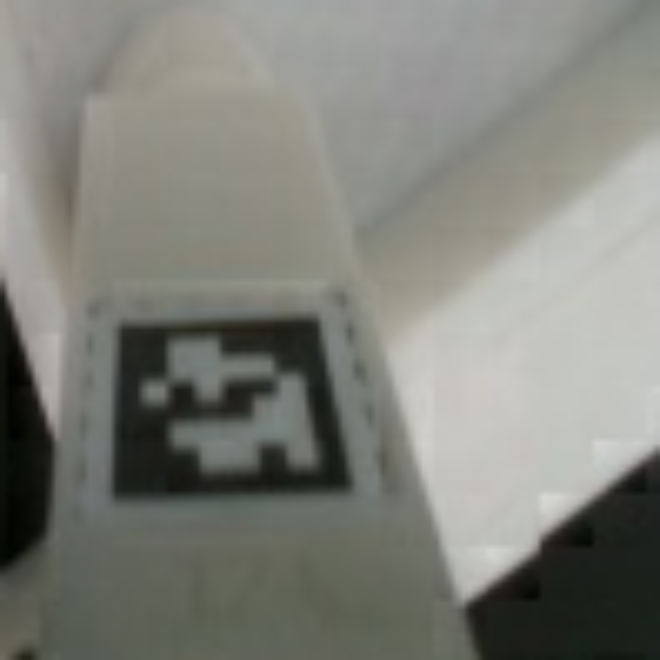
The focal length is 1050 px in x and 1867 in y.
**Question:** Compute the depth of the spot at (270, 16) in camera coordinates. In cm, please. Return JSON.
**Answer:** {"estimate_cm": 17.0}

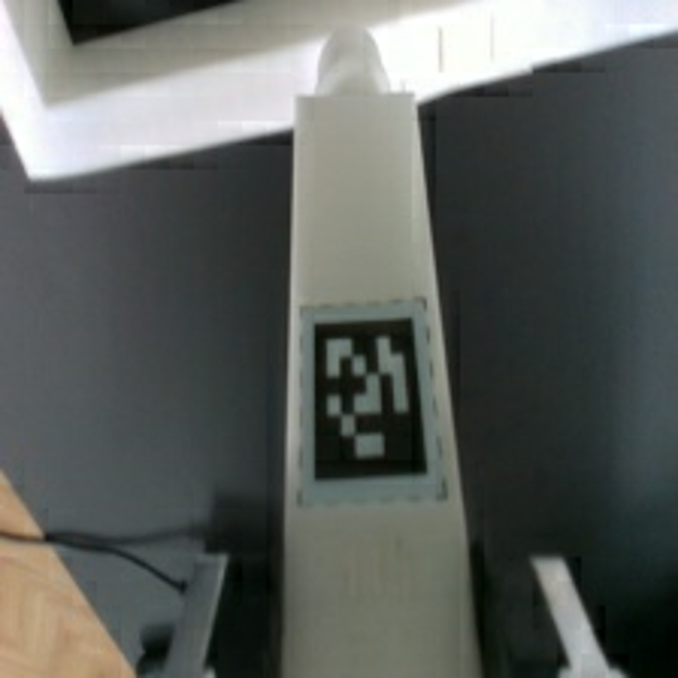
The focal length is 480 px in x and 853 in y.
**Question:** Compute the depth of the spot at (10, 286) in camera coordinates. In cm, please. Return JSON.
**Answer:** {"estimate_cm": 28.7}

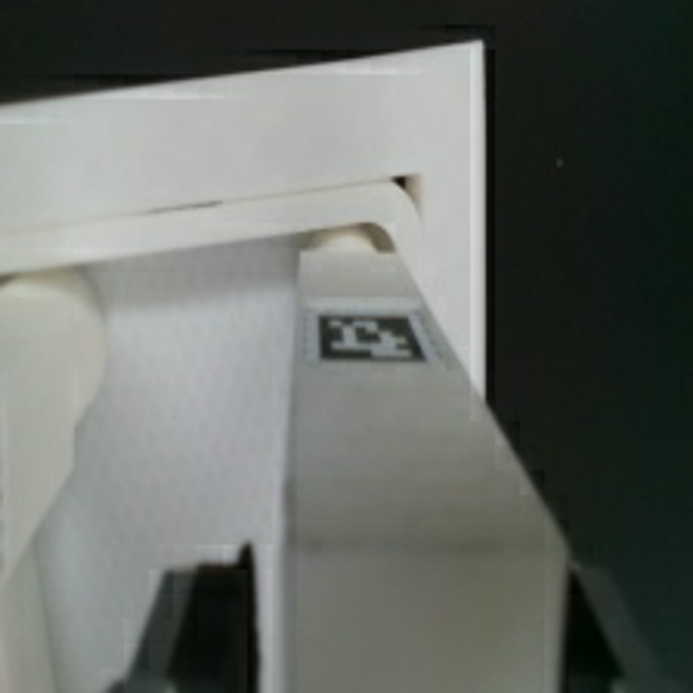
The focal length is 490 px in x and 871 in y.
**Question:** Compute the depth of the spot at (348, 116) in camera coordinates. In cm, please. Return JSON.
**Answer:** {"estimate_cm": 15.2}

